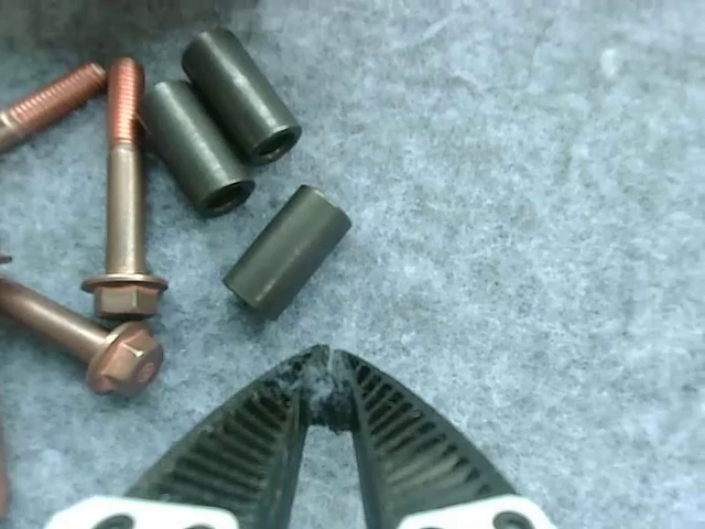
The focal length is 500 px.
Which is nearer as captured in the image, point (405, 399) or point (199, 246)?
point (405, 399)

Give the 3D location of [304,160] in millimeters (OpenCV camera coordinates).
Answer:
(-18, -31, 145)

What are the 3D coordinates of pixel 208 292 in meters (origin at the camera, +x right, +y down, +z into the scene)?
(-0.044, 0.008, 0.139)

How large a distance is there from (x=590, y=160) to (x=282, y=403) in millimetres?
112

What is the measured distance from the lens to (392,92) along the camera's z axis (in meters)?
0.15

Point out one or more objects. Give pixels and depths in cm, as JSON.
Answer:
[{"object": "lone sleeve", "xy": [289, 249], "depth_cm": 12.5}, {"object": "copper bolt", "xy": [125, 187], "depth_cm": 13.4}]

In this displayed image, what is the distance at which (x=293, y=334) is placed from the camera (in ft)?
0.45

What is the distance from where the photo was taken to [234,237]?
0.14 meters

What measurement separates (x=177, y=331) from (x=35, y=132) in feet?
0.23

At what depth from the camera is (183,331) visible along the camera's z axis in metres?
0.14

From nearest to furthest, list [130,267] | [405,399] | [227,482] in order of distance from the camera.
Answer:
1. [227,482]
2. [405,399]
3. [130,267]

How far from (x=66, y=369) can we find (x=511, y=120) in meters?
0.14

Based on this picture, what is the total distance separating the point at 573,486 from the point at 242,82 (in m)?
0.14

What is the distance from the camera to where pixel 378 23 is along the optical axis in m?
0.15

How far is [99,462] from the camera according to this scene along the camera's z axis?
13.2 centimetres

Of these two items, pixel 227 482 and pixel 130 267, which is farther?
pixel 130 267

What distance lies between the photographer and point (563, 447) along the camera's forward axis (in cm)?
13.5

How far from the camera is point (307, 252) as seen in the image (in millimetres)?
126
